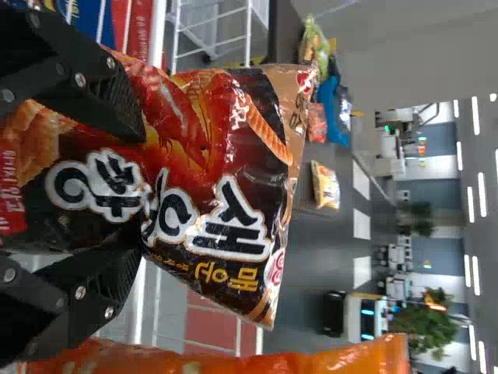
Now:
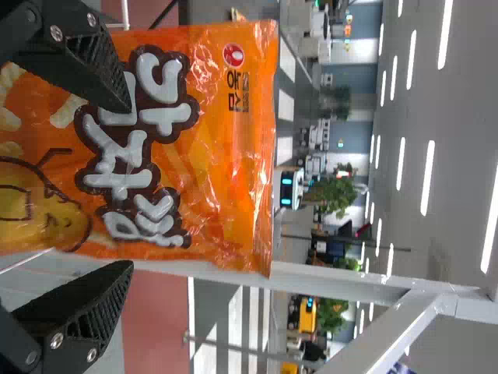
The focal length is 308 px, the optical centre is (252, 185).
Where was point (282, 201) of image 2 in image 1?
[363, 336]
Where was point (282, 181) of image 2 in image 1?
[362, 311]
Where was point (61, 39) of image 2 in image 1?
on the gripper
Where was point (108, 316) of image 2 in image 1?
on the gripper
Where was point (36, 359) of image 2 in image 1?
on the gripper
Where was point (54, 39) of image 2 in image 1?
on the gripper
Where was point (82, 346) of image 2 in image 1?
on the gripper
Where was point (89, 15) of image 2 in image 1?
on the gripper
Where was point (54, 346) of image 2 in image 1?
on the gripper
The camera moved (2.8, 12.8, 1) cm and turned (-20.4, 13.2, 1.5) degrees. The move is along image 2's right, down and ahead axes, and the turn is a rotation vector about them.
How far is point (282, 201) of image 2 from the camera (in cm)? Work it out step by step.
Match in image 1: (363, 336)
Lens distortion: small
Without the rotation = (363, 336) rotated by (20.4, -13.2, -1.5) degrees = (283, 210)
Parallax in y = 210 - 201 = 9 px, too small to triangulate
Depth by eye: about 403.4 cm
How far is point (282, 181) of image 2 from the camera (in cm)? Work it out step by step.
Match in image 1: (362, 311)
Lens distortion: small
Without the rotation = (362, 311) rotated by (20.4, -13.2, -1.5) degrees = (283, 190)
Parallax in y = 190 - 181 = 9 px, too small to triangulate
Depth by eye: about 401.6 cm
